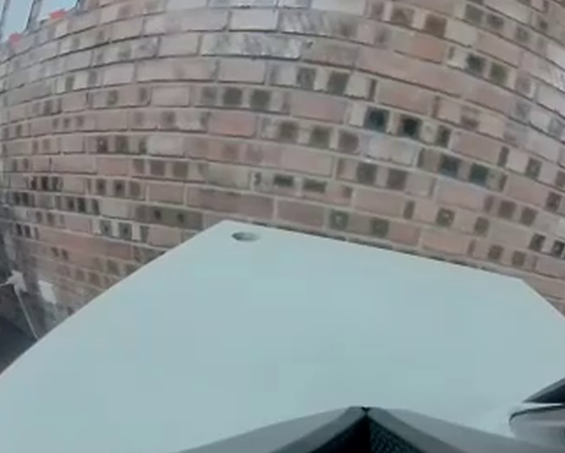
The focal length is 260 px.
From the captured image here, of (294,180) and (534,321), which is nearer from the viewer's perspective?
(534,321)

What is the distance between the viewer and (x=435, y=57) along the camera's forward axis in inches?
18.89

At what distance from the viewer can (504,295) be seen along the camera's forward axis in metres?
0.405

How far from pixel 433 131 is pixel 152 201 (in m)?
0.718

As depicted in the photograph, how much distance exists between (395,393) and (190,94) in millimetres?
719

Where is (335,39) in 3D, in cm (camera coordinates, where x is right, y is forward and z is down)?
(9.1, 53.0, -41.0)

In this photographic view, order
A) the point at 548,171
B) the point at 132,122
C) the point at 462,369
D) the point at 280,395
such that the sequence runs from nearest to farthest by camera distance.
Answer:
the point at 280,395 → the point at 462,369 → the point at 548,171 → the point at 132,122

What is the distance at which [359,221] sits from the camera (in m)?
0.607

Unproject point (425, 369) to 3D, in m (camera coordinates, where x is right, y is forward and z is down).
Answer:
(0.143, 0.220, 0.148)

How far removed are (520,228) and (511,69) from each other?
39.4cm

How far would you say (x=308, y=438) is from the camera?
0.231 feet

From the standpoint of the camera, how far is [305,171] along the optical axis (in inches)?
24.13

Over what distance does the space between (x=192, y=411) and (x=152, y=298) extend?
0.180 meters

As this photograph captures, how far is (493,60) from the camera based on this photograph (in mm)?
441

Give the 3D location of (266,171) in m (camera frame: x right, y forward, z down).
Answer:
(-0.038, 0.635, -0.126)

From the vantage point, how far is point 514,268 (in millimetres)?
521

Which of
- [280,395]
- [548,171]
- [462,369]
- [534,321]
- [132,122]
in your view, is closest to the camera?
[280,395]

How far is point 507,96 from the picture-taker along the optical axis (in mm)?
448

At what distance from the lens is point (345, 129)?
56.9 centimetres

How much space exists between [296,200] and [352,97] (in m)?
0.260

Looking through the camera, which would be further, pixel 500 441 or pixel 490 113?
pixel 490 113

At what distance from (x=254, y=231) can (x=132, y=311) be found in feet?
1.140

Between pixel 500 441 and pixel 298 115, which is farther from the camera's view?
pixel 298 115
